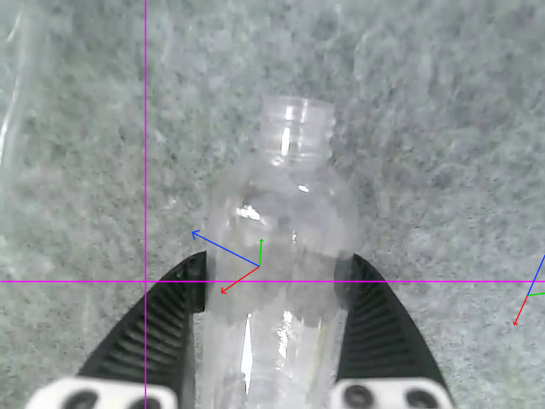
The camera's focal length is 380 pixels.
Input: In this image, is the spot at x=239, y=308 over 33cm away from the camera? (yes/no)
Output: No
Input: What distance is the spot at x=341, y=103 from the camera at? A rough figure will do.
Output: 11cm
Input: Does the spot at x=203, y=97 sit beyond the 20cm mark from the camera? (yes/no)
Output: No
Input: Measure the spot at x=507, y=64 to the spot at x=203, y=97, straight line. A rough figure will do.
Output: 9cm
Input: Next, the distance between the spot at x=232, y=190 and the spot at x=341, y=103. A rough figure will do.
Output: 4cm
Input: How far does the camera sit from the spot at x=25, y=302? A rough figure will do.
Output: 15cm
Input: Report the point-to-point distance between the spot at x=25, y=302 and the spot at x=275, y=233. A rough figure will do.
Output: 10cm
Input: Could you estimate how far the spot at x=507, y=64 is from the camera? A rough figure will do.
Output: 11cm
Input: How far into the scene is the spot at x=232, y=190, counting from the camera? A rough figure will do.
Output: 12cm
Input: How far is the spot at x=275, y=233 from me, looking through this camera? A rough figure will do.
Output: 12cm
